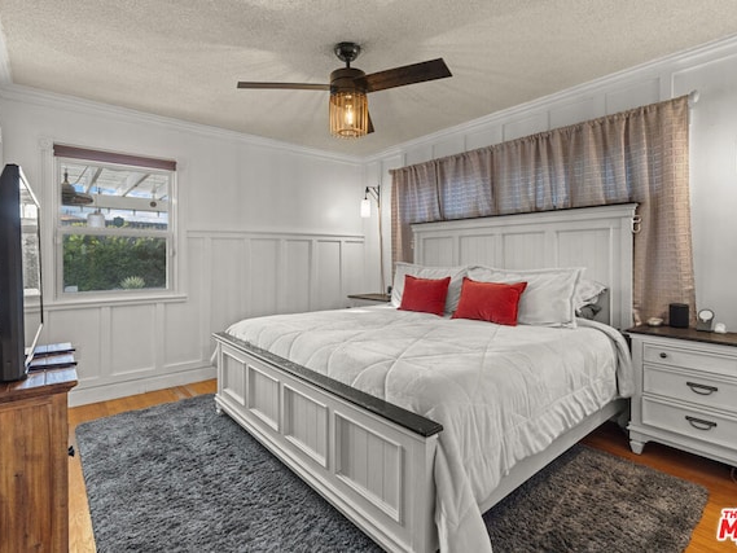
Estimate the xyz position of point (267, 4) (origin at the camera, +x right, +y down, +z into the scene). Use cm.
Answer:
(-54, -145, 214)

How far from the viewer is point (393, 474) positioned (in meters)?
1.59

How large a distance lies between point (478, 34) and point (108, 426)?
3.68m

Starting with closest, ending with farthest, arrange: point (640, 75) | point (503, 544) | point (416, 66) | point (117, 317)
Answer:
point (503, 544) < point (416, 66) < point (640, 75) < point (117, 317)

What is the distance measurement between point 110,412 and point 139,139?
2.43m

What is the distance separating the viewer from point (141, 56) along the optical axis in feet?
8.80

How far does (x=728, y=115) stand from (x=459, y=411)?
2.72 m

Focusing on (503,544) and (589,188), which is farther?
(589,188)

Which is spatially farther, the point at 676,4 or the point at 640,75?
the point at 640,75

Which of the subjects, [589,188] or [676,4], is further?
[589,188]

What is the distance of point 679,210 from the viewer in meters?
2.69

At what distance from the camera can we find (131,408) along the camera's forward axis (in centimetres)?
334

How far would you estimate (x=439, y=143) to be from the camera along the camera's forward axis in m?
4.45

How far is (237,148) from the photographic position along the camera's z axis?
431 cm

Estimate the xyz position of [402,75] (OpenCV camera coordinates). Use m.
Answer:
(0.18, -1.07, 2.14)

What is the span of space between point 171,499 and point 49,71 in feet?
9.97

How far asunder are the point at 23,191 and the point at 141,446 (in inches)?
71.6

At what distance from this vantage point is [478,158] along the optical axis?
13.0 ft

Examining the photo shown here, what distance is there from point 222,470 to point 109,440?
988mm

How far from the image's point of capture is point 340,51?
256 cm

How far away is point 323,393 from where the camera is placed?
1943 millimetres

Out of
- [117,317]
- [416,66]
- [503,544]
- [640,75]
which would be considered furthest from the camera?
[117,317]

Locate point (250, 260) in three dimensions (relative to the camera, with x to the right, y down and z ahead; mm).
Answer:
(-1304, -172, 4443)
